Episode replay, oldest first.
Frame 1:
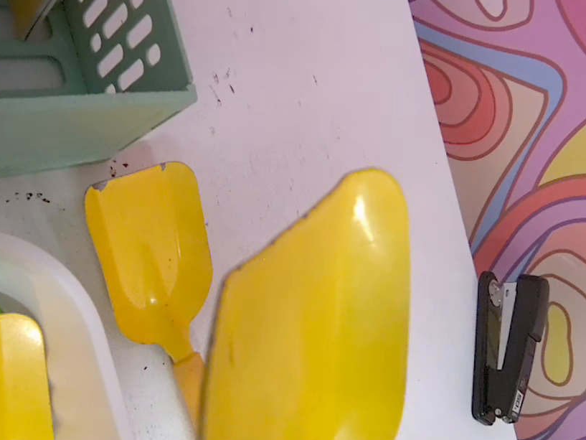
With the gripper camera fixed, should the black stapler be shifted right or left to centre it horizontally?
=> left
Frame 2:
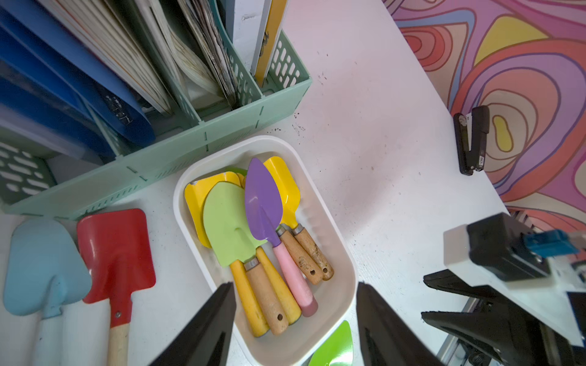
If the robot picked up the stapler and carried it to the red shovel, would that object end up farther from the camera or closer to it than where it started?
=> closer
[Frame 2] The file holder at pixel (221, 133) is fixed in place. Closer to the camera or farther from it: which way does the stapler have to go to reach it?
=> closer
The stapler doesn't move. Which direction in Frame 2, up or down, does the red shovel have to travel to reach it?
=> up
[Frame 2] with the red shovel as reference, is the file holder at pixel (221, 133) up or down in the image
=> up
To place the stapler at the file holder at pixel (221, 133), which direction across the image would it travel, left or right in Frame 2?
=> left
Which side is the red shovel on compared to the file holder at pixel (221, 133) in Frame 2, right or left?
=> left
